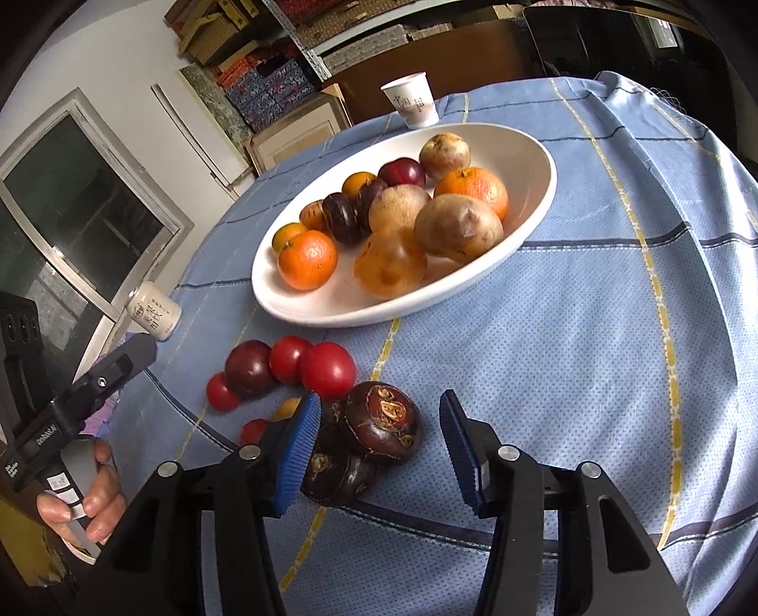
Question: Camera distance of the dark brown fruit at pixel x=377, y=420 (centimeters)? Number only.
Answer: 11.2

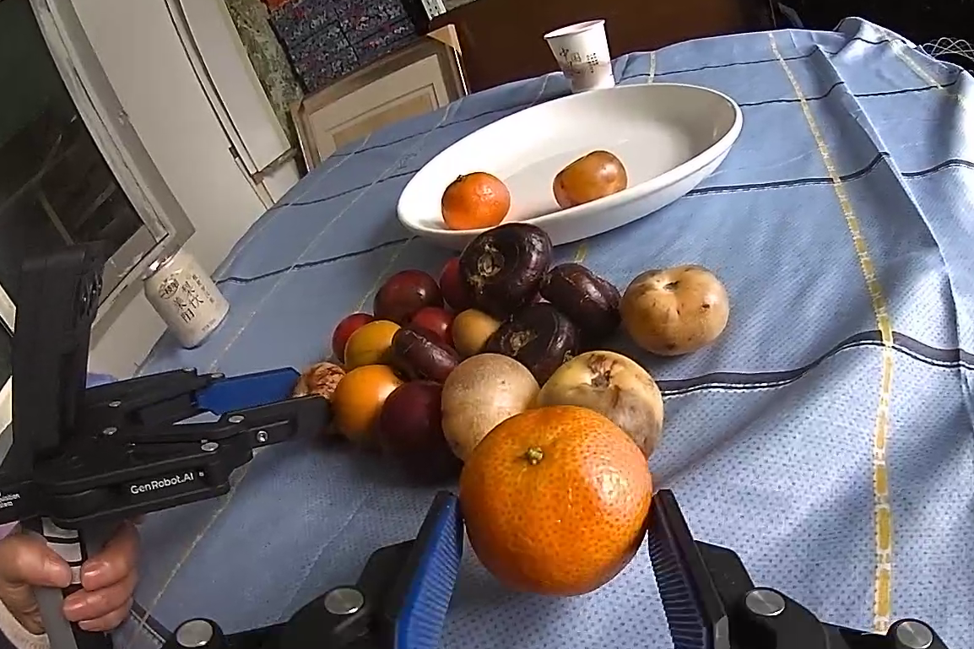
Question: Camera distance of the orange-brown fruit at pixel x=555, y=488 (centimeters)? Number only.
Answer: 10.9

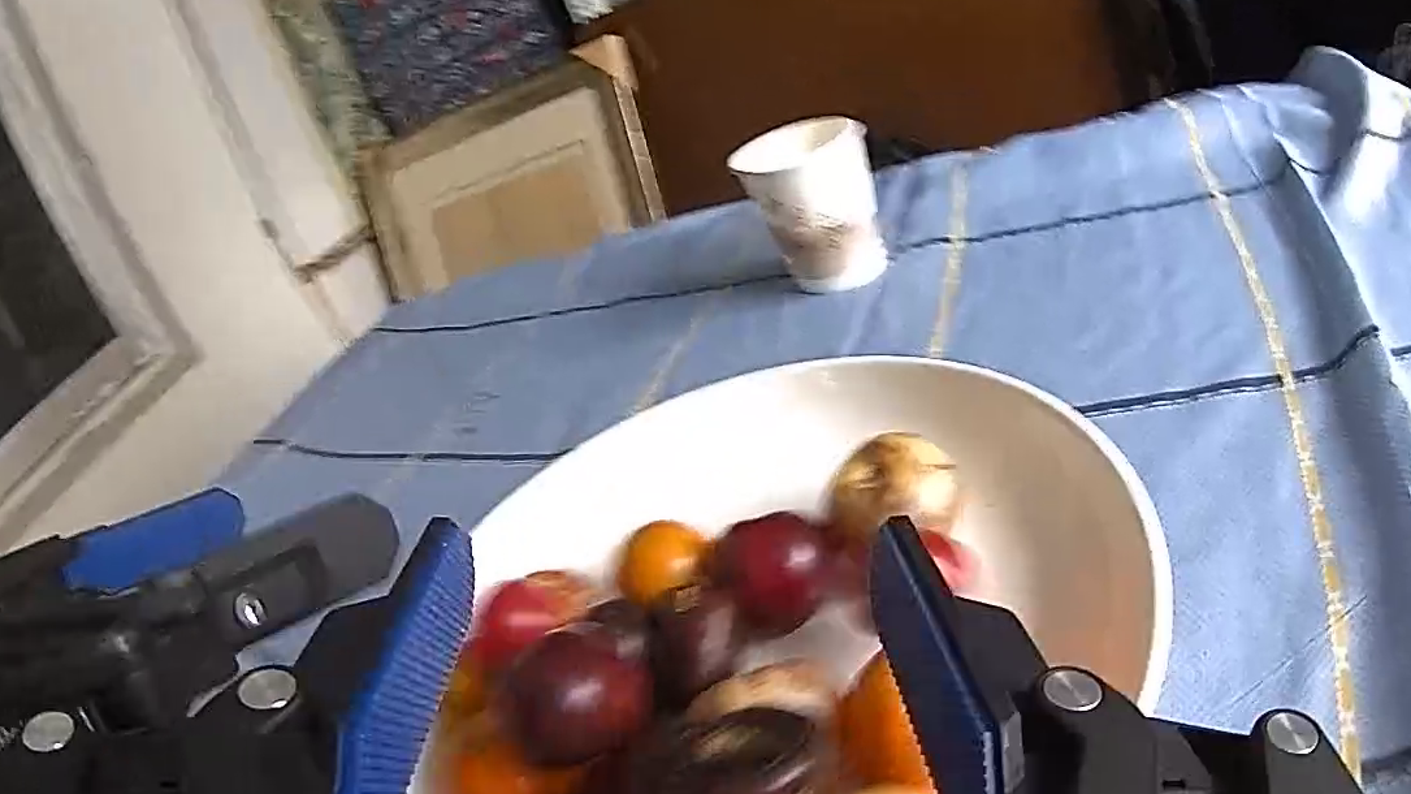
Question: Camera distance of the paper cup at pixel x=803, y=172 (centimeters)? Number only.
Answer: 41.2

